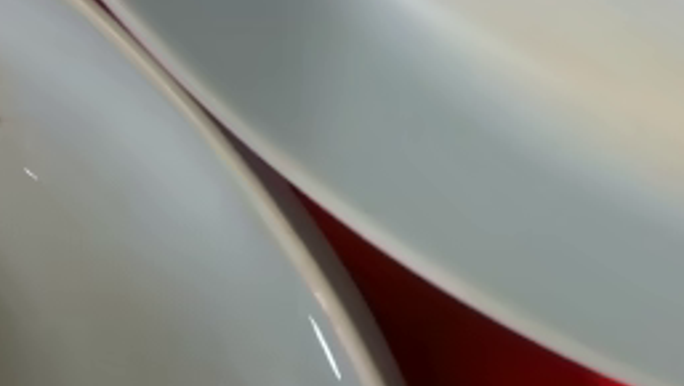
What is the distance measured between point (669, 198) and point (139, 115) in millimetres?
52

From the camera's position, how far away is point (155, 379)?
10.0 cm

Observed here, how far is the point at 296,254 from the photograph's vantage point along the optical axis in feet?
0.279

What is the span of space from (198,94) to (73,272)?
3.4 cm

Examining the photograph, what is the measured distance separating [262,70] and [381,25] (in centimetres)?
1.1

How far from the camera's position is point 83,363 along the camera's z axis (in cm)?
10.4

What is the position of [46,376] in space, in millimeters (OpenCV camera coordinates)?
(-35, 22, 107)

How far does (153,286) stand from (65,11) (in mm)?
29

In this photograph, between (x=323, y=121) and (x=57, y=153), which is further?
(x=57, y=153)

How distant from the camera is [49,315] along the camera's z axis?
10.4 cm

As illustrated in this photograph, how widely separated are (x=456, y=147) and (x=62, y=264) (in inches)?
1.98

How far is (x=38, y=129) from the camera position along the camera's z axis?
9.7 cm

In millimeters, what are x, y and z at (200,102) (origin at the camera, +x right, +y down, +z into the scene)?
(-12, -8, 79)

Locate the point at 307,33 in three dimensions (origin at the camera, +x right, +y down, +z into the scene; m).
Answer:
(-0.003, -0.014, 0.078)

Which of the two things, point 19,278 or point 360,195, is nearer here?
point 360,195

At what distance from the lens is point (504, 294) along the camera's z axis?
0.069 metres

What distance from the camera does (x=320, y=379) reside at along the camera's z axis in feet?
0.288

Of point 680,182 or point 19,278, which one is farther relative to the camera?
point 19,278

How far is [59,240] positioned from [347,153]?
0.041 meters

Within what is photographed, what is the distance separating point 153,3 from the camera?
0.080 metres

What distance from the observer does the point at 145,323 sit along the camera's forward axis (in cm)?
9.8
